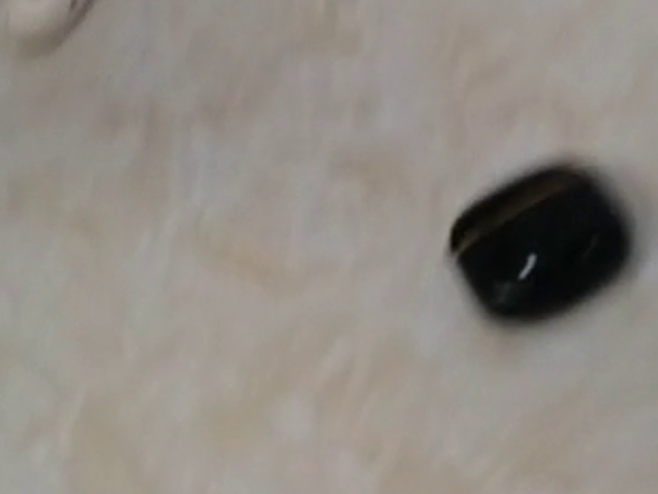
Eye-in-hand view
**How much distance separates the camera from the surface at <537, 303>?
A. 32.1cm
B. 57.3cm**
A. 32.1cm

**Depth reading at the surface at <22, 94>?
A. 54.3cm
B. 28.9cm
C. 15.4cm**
A. 54.3cm

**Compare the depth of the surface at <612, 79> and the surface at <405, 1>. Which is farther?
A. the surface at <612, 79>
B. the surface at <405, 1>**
B. the surface at <405, 1>

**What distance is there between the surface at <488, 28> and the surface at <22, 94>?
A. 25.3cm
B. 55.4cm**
A. 25.3cm

